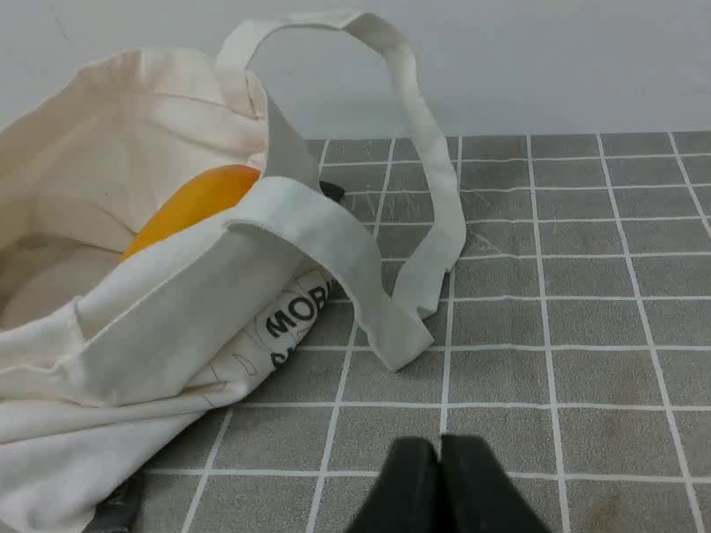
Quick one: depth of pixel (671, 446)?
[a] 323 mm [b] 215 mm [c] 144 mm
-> a
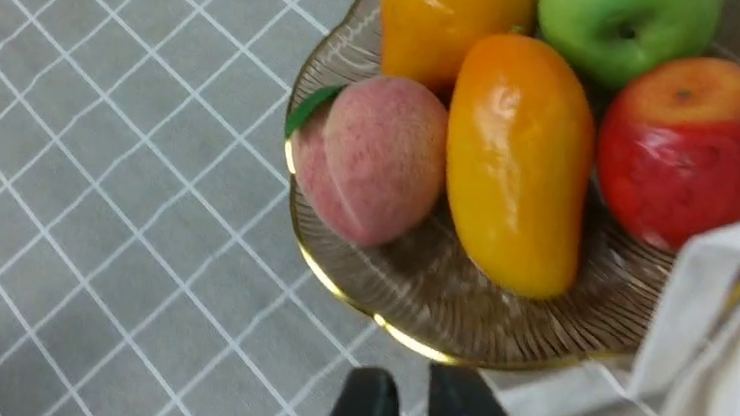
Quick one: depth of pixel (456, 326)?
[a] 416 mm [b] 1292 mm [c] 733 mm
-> a
